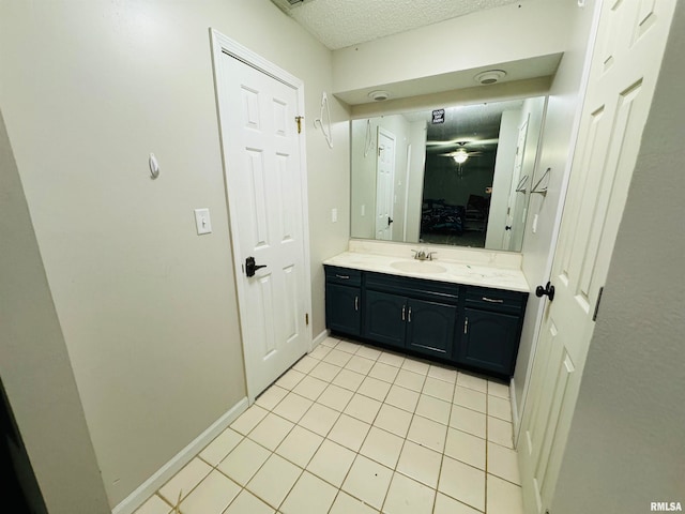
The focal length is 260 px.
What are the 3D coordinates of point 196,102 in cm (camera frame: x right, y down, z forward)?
(-70, -74, 125)

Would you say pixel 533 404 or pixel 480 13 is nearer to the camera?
pixel 533 404

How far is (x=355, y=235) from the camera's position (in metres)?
2.78

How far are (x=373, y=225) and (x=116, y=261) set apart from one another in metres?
2.10

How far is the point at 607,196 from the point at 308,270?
5.95ft

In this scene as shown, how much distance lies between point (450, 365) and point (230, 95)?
2432 millimetres

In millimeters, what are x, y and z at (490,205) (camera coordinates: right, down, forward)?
(1243, -435, 2209)

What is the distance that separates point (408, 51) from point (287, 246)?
1.63 meters

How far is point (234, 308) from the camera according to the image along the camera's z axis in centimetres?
159

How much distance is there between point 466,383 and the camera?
1.98 metres

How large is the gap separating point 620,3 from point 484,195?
1475 mm

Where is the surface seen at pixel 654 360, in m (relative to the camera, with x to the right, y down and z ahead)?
(0.61, 0.20, 0.52)

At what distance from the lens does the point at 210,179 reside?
1352 millimetres

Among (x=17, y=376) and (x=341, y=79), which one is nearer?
(x=17, y=376)

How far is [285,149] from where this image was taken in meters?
1.82

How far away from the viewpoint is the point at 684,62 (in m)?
0.46

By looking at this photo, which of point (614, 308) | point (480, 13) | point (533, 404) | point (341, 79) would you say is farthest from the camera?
point (341, 79)

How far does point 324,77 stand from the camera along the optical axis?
2107 millimetres

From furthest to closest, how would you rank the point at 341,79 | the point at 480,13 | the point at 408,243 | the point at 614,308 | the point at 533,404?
the point at 408,243, the point at 341,79, the point at 480,13, the point at 533,404, the point at 614,308

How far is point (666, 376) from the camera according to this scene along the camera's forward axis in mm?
500

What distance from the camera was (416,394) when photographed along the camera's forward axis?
1.87 meters

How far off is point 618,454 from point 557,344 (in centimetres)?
50

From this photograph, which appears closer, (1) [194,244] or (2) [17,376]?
(2) [17,376]
